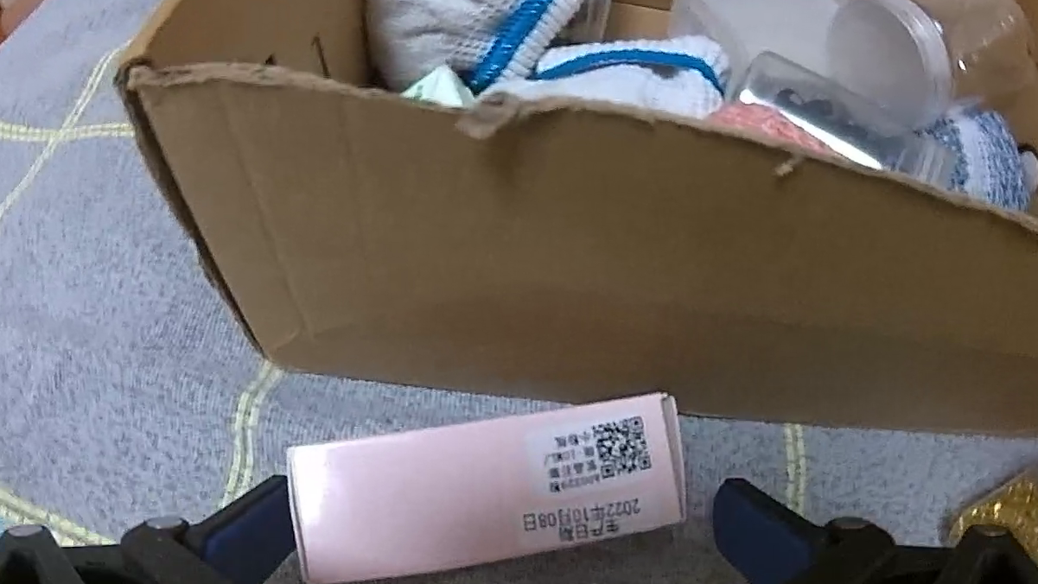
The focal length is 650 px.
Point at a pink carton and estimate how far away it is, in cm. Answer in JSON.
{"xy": [475, 492], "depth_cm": 11.9}
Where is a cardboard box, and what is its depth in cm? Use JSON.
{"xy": [586, 251], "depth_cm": 10.5}
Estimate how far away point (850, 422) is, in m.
0.17
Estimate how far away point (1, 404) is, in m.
0.15
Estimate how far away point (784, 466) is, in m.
0.17
